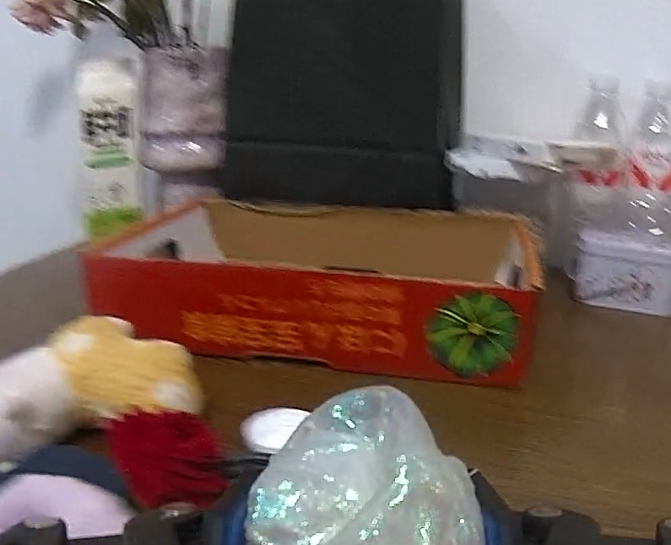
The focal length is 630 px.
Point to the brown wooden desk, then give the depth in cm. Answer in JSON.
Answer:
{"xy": [657, 445], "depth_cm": 32.5}

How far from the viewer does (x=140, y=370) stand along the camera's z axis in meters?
0.32

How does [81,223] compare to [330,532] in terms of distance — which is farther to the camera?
[81,223]

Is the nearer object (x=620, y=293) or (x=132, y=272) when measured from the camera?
(x=132, y=272)

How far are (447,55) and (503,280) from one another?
22.9 cm

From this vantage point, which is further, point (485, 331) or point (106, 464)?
point (485, 331)

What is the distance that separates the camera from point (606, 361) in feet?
1.43

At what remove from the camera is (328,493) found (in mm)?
104

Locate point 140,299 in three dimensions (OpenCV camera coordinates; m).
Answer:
(-0.140, 0.018, 0.436)

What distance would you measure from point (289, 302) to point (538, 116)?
0.41 meters

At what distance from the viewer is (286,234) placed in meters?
0.64

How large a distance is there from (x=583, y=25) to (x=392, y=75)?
0.753 feet

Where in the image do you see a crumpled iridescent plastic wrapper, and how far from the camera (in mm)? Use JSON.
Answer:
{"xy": [365, 529], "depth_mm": 98}

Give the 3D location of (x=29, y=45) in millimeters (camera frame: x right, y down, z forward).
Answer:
(-510, -389, 911)

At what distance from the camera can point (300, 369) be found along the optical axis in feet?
1.38

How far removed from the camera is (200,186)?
730 mm

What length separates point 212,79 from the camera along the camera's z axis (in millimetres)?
688

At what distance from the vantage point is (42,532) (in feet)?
0.27

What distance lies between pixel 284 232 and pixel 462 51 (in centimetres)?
27.0
